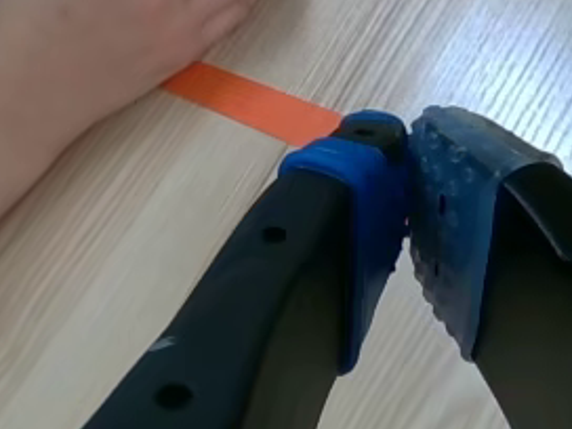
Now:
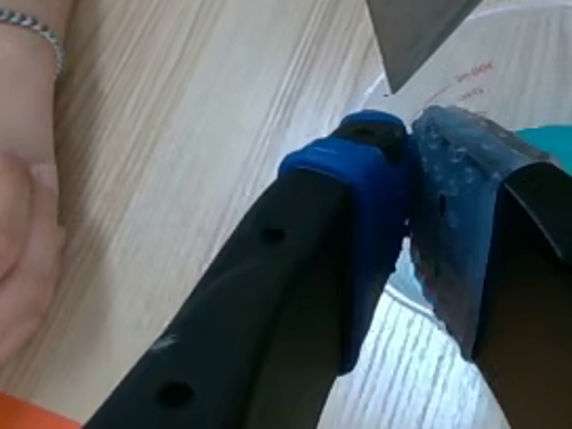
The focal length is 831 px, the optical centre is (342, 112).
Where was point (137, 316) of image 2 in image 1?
[331, 14]
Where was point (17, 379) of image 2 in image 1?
[224, 54]
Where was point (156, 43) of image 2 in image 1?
out of view
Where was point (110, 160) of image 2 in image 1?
out of view
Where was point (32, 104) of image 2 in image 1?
out of view
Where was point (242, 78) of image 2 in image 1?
out of view
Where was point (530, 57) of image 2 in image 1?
out of view
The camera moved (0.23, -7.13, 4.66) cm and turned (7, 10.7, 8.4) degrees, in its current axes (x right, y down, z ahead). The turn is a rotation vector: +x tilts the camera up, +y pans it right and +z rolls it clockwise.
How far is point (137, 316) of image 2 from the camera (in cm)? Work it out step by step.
Match in image 1: (331, 14)
Lens distortion: small
With the camera's turn undone = (331, 14) rotated by (-7, -10.7, -8.4) degrees = (167, 129)
Disparity in y = 129 − 316 = -187 px
Pixels from centre = 129 − 112 = 17 px
Depth = (focal length × move down − pixels from centre × move ahead) / disparity = (831 × (-7.13) − 17 × 4.66) / (-187) = (-5925.03 − 79.22) / (-187) = -6004.25 / (-187) = 32.1 cm
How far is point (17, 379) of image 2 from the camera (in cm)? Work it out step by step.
Match in image 1: (224, 54)
Lens distortion: small
With the camera's turn undone = (224, 54) rotated by (-7, -10.7, -8.4) degrees = (60, 186)
Disparity in y = 186 − 379 = -193 px
Pixels from centre = 186 − 112 = 74 px
Depth = (focal length × move down − pixels from centre × move ahead) / disparity = (831 × (-7.13) − 74 × 4.66) / (-193) = (-5925.03 − 344.84) / (-193) = -6269.87 / (-193) = 32.5 cm
